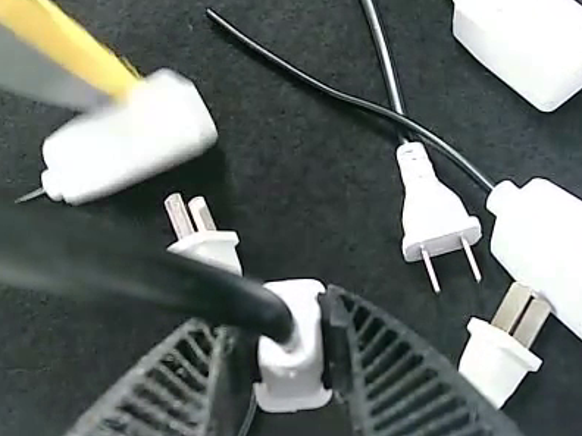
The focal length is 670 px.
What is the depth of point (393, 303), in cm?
20.4
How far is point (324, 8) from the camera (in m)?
0.252
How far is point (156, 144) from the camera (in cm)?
21.2
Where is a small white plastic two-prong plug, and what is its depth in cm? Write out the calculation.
Location: (440, 226)
Opposite edges: (403, 218), (469, 215)
Span in pixels = sqrt((469 - 403)**2 + (218 - 215)**2) = 66 px
Actual span ~ 2.0 cm
Depth = focal length * actual span / span in pixels = 670 * 2.0 / 66 = 20.3 cm
